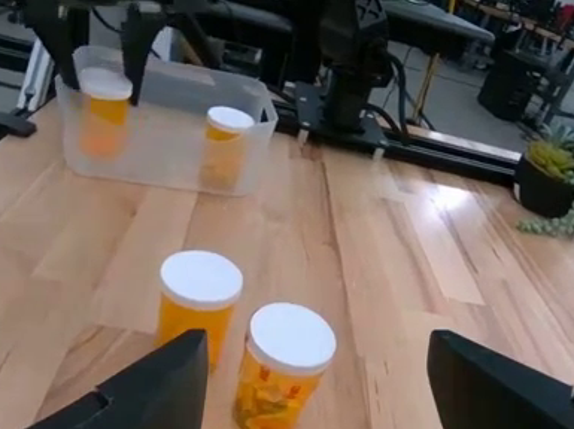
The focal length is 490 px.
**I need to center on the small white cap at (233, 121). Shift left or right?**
left

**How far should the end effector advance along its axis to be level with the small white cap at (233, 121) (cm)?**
37.1

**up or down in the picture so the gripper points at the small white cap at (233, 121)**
up

